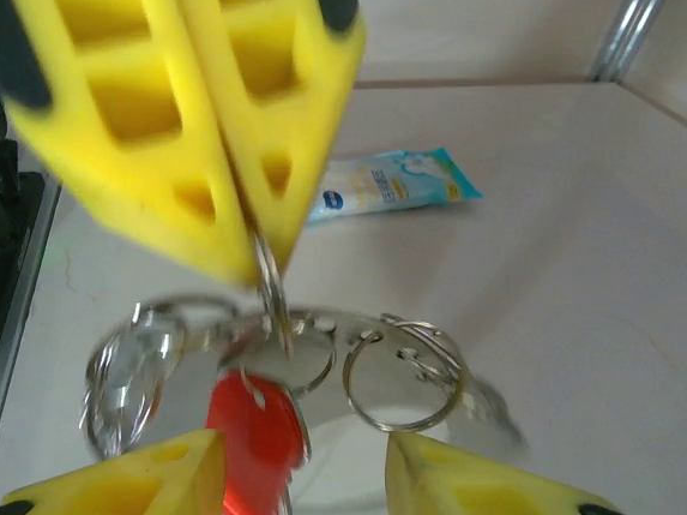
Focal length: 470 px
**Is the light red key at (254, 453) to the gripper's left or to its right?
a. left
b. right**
a. left

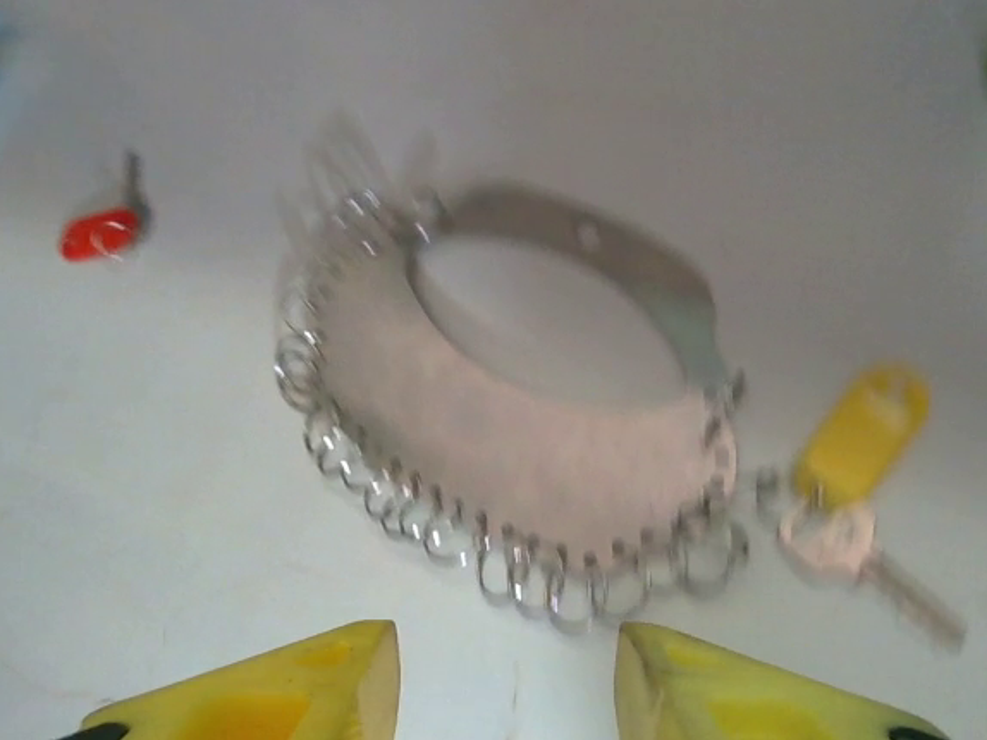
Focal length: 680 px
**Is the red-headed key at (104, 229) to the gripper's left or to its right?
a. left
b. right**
a. left

